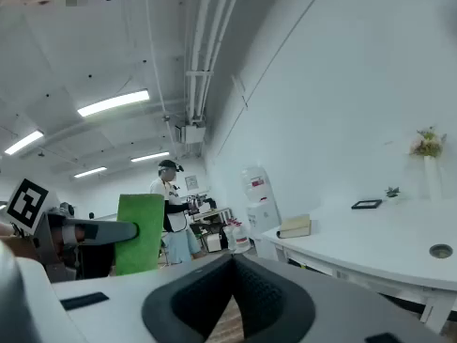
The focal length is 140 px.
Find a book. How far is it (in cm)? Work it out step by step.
Position in the image: (295, 226)
Opposite edges: (279, 230), (311, 224)
Size in pixels = √((311 − 279)² + (230 − 224)²) = 33 px
True size ≈ 16.3 cm
Depth = focal length × true size ÷ size in pixels = 140 × 16.3 ÷ 33 = 69.2 cm
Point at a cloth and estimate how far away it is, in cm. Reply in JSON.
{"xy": [143, 234], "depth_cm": 19.3}
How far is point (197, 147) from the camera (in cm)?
532.2
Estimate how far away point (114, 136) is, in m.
3.328
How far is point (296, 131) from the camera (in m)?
1.182
